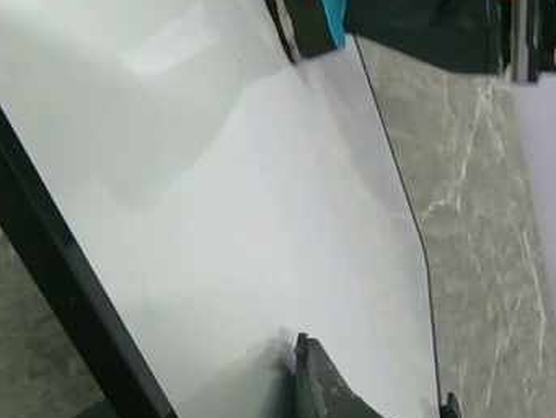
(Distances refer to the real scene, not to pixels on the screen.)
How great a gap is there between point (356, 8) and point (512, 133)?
54.3cm

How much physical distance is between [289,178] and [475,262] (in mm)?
438

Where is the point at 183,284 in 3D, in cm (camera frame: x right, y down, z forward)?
(-1.7, 1.3, 11.2)

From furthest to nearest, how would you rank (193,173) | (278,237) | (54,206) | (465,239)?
(465,239)
(278,237)
(193,173)
(54,206)

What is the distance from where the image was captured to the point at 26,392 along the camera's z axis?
26.5 centimetres

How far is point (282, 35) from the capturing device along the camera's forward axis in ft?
0.762

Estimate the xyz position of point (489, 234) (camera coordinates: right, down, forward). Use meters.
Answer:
(0.207, 0.026, 0.628)

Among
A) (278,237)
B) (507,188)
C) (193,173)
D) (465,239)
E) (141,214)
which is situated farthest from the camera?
(507,188)

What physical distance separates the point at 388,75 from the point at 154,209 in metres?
0.482

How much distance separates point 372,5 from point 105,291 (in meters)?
0.187

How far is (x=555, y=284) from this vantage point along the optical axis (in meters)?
0.722

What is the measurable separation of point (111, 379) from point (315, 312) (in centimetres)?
10.2

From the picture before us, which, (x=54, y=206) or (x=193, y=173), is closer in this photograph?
(x=54, y=206)

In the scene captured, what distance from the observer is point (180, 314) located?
107mm

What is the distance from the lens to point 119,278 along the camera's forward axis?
0.094m

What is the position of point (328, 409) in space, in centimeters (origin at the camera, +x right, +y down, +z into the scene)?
(0.8, 3.1, 9.7)

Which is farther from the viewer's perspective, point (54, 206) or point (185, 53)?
point (185, 53)

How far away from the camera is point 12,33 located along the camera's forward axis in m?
0.089

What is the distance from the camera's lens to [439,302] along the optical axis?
0.526 m

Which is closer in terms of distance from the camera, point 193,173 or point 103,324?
point 103,324

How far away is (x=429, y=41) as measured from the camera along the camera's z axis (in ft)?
0.786

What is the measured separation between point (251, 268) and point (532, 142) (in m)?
0.712

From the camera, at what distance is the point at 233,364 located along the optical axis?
120 mm
